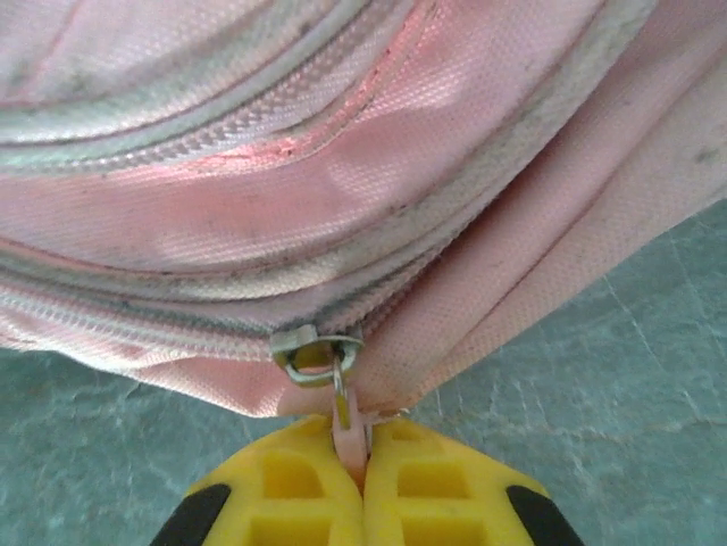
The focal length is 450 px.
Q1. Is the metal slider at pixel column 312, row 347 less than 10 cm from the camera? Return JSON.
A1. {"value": true}

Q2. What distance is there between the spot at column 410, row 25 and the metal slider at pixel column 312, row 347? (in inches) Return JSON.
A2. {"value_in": 2.1}

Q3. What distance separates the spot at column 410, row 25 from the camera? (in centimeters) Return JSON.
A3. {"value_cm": 6.7}

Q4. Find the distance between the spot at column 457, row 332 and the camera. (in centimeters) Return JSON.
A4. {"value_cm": 8.5}

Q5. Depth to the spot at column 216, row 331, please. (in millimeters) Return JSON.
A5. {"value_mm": 78}

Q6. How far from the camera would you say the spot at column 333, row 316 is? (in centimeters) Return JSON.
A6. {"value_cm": 7.8}

